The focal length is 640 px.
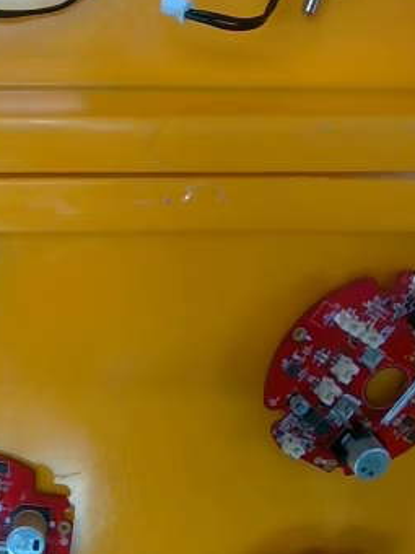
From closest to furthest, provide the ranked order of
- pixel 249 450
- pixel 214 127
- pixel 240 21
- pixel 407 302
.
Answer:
pixel 214 127 < pixel 240 21 < pixel 407 302 < pixel 249 450

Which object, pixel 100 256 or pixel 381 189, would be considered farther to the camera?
pixel 100 256

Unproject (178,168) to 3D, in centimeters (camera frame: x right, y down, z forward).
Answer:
(-0.8, -2.9, 17.5)

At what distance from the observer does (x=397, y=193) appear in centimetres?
18.5

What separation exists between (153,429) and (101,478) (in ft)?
0.109

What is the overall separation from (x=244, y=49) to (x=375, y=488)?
198mm

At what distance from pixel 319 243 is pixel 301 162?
3.07 inches

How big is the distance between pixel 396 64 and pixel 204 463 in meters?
0.176

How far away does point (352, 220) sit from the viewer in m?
0.186

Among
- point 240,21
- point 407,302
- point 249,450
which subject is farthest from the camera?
point 249,450

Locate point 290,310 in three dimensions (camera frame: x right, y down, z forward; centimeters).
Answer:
(3.3, 1.4, 26.1)

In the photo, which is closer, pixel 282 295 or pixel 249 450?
pixel 282 295

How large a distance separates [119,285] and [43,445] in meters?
0.079

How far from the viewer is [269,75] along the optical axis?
0.233 meters

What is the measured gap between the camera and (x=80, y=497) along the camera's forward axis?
27.6 cm

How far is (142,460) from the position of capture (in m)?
0.274

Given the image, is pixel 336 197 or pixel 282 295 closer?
pixel 336 197

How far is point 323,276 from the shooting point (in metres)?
0.258

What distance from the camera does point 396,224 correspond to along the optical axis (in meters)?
0.188

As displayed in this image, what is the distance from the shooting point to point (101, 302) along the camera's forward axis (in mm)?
249

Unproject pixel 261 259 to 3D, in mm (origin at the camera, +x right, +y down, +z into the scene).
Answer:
(20, -6, 253)

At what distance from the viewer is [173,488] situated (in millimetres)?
281

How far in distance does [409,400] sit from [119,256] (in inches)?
5.37
